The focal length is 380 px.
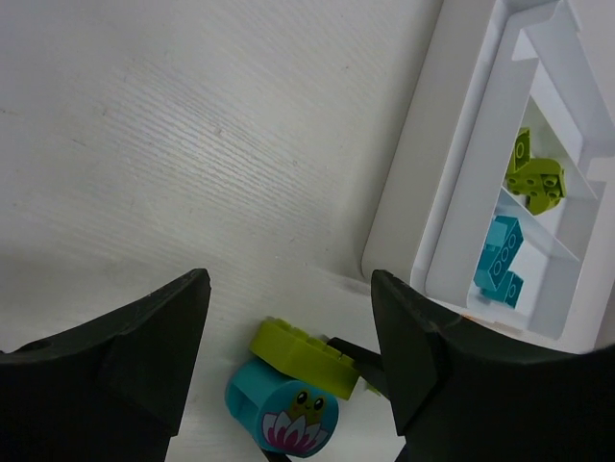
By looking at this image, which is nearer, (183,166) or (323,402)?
(183,166)

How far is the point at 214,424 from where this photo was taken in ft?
0.685

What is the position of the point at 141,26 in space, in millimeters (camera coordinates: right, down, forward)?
(-70, -87, 155)

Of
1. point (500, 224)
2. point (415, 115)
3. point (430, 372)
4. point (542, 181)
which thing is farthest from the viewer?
point (542, 181)

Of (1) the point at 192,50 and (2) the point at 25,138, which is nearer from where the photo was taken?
(2) the point at 25,138

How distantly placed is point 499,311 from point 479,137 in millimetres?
200

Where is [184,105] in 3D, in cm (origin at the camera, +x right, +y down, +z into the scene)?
(-5.7, -6.0, 17.1)

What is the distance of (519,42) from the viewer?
334 millimetres

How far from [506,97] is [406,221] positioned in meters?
0.154

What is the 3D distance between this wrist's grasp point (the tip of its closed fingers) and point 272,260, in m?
0.067

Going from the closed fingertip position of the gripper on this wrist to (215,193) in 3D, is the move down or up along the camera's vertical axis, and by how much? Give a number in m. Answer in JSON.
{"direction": "up", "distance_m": 0.037}

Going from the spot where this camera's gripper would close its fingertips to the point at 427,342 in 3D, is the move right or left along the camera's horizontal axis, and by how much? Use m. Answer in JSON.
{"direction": "right", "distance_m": 0.032}

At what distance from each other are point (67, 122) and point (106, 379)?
0.115 meters

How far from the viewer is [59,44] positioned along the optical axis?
0.456ft

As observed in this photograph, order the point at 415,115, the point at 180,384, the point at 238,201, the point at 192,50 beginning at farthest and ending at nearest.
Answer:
the point at 415,115 → the point at 238,201 → the point at 192,50 → the point at 180,384

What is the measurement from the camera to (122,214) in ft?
0.532

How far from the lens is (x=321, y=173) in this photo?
0.742 feet

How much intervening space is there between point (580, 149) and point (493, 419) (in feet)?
1.790

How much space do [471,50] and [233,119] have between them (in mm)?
161

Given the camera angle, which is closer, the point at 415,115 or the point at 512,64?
the point at 415,115

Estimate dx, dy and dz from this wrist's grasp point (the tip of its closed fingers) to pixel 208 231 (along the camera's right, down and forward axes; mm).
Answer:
(-45, -19, 38)

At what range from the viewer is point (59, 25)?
13.8 cm

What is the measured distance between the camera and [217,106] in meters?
0.180

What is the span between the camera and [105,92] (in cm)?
15.1

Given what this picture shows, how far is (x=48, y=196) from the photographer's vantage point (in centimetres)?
14.5

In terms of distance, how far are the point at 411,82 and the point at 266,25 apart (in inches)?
4.67

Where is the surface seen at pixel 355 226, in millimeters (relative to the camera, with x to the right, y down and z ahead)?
(30, -6, 251)
